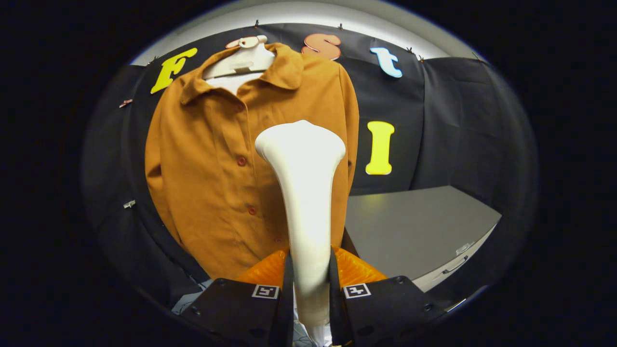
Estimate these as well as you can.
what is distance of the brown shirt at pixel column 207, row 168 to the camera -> 22.3 centimeters
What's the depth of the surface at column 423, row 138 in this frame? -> 77.1 centimeters
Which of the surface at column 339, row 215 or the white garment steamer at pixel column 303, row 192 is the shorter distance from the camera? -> the white garment steamer at pixel column 303, row 192
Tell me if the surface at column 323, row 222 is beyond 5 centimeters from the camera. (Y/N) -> Y
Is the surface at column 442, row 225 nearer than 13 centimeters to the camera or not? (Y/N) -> N
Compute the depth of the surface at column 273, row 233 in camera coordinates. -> 26.6 centimeters
